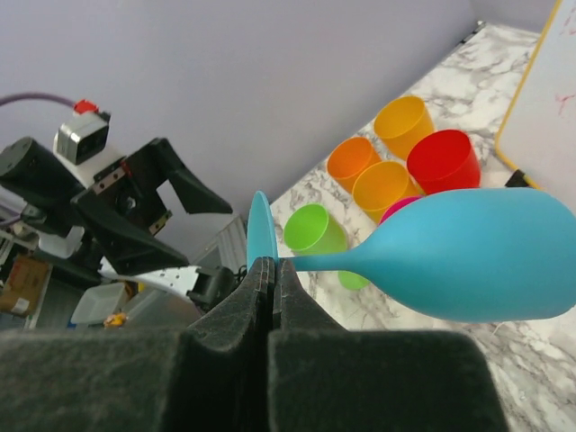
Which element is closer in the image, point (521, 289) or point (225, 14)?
point (521, 289)

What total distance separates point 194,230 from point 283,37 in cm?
53.2

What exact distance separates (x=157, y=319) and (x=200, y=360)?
3.327 ft

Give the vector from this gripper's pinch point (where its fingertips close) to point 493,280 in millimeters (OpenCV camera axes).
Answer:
(94, 7, 2)

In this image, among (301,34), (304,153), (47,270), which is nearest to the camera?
(301,34)

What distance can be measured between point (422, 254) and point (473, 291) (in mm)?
27

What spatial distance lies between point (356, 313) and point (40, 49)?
71.5cm

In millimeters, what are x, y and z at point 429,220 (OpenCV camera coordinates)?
(67, 1, 169)

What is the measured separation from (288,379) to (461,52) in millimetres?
918

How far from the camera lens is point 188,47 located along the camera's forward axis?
26.78 inches

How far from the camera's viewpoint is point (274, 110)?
80.7 centimetres

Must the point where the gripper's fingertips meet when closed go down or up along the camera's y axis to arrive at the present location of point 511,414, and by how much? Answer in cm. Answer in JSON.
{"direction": "down", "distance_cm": 20.9}

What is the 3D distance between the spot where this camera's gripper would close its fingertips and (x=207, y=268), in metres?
0.549

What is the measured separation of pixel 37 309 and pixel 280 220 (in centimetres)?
214.3

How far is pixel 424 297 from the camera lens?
0.542ft

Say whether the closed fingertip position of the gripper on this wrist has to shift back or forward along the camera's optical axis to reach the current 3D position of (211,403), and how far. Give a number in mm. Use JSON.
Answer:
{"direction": "back", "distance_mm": 101}

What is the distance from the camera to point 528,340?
43.2 cm

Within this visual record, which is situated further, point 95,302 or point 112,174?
point 95,302

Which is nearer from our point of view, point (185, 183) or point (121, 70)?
point (185, 183)

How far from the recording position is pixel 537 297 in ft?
0.494

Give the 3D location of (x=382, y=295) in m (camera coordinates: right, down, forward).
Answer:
(0.152, 0.128, 0.588)

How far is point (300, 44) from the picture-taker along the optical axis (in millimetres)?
738

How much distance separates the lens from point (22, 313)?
2108 millimetres

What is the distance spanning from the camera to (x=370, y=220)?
68.4 centimetres

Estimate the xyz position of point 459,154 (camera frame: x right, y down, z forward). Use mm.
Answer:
(225, -86, 468)

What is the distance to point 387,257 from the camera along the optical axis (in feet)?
0.562

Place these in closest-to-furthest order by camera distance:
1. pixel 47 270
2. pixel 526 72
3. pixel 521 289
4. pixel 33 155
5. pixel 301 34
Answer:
pixel 521 289
pixel 33 155
pixel 526 72
pixel 301 34
pixel 47 270
